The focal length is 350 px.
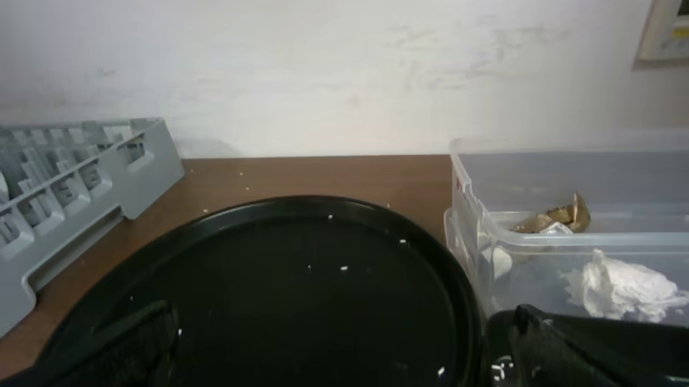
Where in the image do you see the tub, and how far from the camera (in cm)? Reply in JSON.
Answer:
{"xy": [560, 184], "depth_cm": 40.3}

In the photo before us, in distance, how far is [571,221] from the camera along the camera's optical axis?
14.94 inches

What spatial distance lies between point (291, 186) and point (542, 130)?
0.424 metres

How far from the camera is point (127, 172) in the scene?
0.492m

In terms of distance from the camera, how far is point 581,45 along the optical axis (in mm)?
512

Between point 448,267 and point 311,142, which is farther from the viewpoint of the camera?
point 311,142

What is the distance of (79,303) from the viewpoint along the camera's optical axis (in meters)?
0.329

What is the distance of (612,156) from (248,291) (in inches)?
16.45

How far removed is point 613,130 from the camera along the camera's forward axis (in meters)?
0.562

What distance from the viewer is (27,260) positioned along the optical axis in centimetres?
35.3

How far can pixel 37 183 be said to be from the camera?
0.586 metres

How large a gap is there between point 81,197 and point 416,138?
498mm

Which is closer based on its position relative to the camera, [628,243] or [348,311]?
[628,243]

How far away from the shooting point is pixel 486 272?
0.276 metres

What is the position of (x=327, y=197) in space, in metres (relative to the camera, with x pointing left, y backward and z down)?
(0.018, -0.465, 0.006)

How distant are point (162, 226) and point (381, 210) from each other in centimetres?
30.1

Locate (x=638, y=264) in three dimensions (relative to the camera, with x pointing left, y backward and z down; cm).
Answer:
(-20.3, -23.6, 5.0)

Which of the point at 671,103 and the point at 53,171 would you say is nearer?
the point at 671,103
